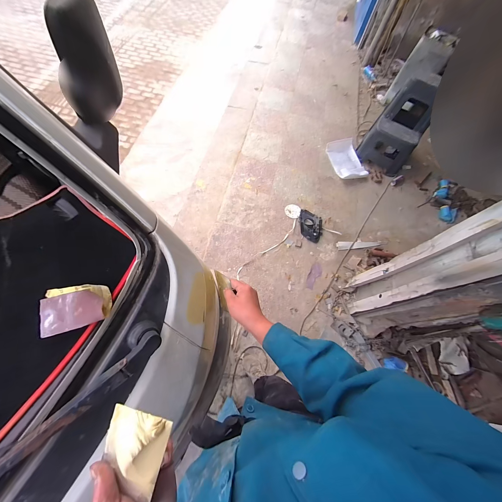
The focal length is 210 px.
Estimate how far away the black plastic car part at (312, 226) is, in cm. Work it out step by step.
Edges: (310, 212), (310, 241)
True size ≈ 24.7 cm
Size in the image = 241 - 212 = 29 px
Depth = focal length · true size / size in the image = 210 · 24.7 / 29 = 178.9 cm
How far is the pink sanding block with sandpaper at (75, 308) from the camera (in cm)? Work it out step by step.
Edges: (39, 315), (112, 305)
True size ≈ 13.0 cm
Size in the image = √((112 - 39)² + (315 - 305)²) = 74 px
Depth = focal length · true size / size in the image = 210 · 13.0 / 74 = 36.9 cm
